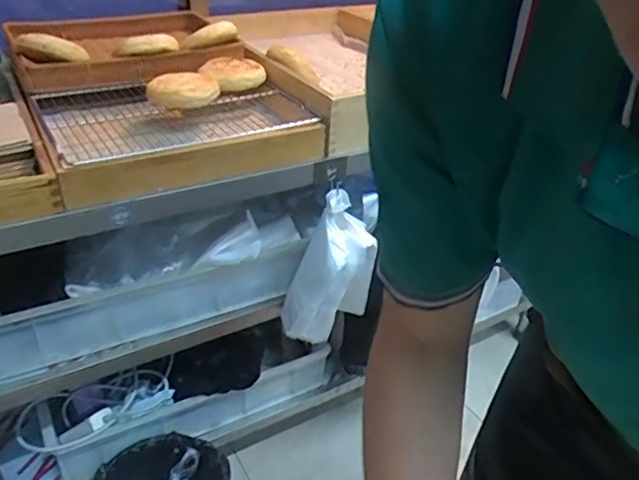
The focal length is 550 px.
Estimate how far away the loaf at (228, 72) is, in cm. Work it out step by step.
Edge pixels: (198, 72), (265, 72)
True span ≈ 12.2 cm
Span in the image = 265 − 198 = 67 px
Depth = focal length × true span ÷ span in the image = 550 × 12.2 ÷ 67 = 100.1 cm
